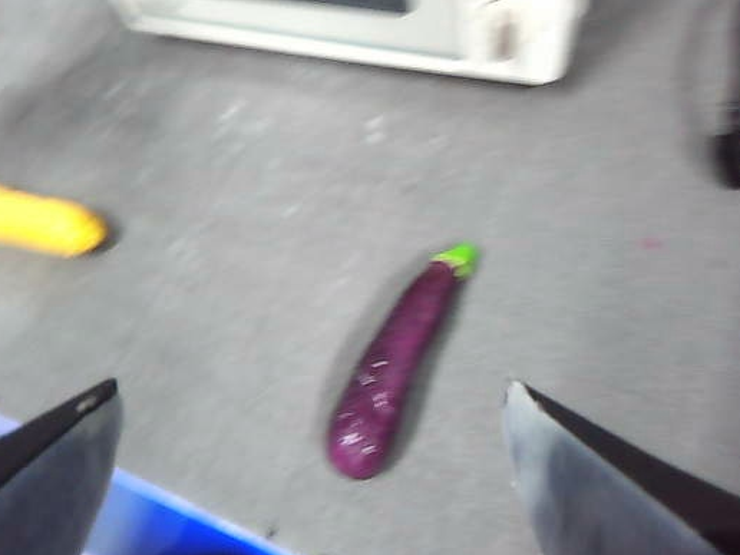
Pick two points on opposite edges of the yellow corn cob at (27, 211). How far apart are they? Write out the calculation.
Actual size: about 4.1 cm
Opposite edges: (19, 246), (32, 193)
Size in pixels = sqrt((32 - 19)^2 + (246 - 193)^2) = 55 px
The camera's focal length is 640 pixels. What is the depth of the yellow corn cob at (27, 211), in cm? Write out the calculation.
Distance = focal length * actual size / size in pixels = 640 * 4.1 / 55 = 47.7 cm
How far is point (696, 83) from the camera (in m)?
0.451
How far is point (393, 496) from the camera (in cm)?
36.4
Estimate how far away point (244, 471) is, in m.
0.389
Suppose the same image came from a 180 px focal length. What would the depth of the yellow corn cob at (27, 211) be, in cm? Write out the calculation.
Distance = focal length * actual size / size in pixels = 180 * 4.1 / 55 = 13.4 cm
